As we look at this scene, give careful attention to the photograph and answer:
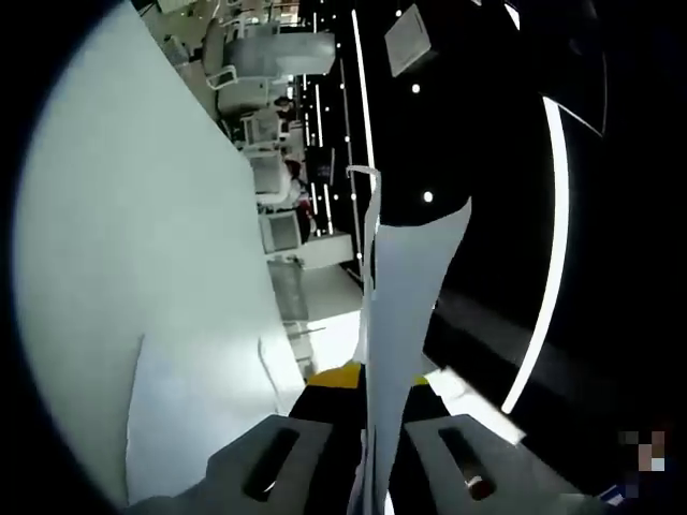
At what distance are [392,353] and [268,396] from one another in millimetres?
412

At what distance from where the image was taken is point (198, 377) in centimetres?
13.8

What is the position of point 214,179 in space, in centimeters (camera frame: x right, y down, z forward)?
(-25.0, -13.1, 29.9)

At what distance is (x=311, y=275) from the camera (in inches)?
289.41

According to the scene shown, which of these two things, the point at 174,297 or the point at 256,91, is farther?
the point at 256,91

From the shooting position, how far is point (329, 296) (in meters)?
5.862

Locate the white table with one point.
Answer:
(128, 268)

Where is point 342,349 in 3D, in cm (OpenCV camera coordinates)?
(-39.1, 164.7, 387.7)

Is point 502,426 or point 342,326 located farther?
point 342,326

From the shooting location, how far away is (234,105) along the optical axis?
7.288 feet

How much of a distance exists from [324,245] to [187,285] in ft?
19.473

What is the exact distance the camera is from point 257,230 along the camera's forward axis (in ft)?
2.643

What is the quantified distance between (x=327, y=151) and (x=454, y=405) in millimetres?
3697

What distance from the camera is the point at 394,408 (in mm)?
66

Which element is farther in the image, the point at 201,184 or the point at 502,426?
the point at 502,426

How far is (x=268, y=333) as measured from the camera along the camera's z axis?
1.880ft

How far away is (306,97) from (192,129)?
8.528 metres

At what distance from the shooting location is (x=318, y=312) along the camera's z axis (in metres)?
5.117
